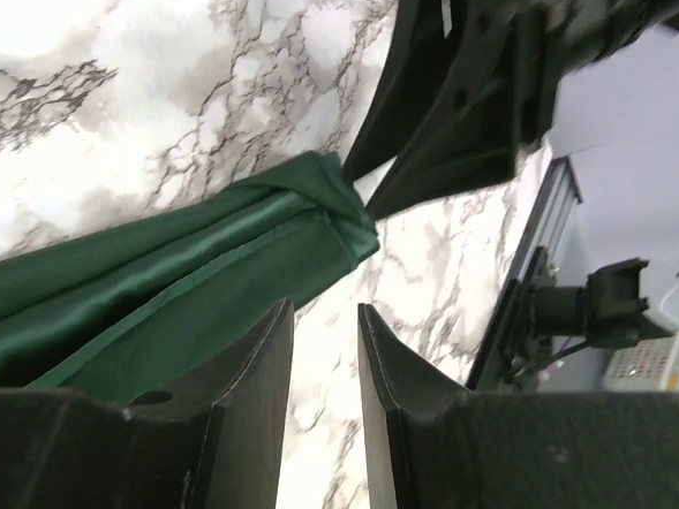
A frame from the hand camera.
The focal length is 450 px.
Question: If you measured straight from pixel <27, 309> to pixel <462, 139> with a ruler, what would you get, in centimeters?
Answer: About 19.6 centimeters apart.

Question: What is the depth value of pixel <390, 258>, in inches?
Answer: Around 14.5 inches.

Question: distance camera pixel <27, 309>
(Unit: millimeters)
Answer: 165 millimeters.

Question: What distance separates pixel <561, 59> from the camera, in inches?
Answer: Estimated at 7.4 inches.

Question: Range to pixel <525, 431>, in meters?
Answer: It's about 0.032 meters away.

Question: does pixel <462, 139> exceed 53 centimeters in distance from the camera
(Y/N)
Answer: N

